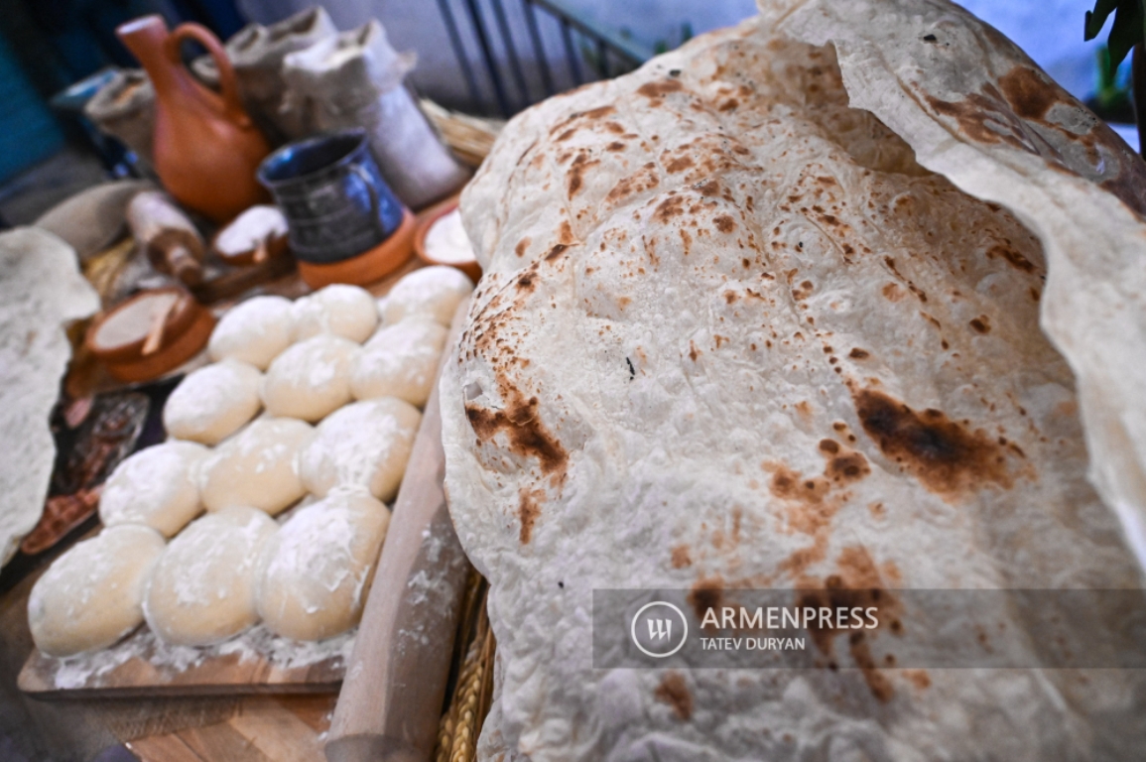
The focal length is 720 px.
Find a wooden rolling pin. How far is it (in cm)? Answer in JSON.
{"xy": [167, 236], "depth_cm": 77.0}
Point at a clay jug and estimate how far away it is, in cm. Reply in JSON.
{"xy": [198, 124], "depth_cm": 78.5}
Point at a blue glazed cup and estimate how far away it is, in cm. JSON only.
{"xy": [331, 196], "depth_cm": 68.3}
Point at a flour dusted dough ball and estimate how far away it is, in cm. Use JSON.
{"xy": [320, 567], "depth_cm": 45.9}
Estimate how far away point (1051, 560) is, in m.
0.28
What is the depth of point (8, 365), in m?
0.71
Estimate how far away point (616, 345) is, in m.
0.36
